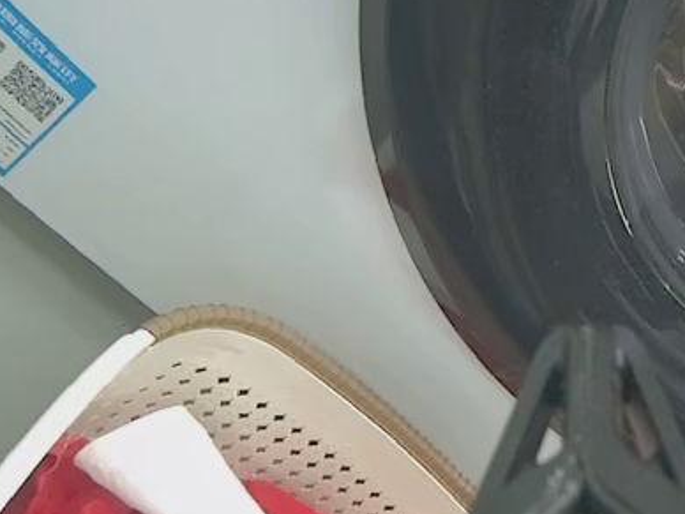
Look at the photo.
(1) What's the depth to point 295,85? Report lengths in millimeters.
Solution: 443
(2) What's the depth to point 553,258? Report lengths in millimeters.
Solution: 410
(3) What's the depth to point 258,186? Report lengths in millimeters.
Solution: 492
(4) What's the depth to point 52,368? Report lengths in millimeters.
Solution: 579
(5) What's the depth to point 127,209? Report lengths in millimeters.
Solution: 547
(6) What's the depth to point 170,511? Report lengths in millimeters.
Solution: 444
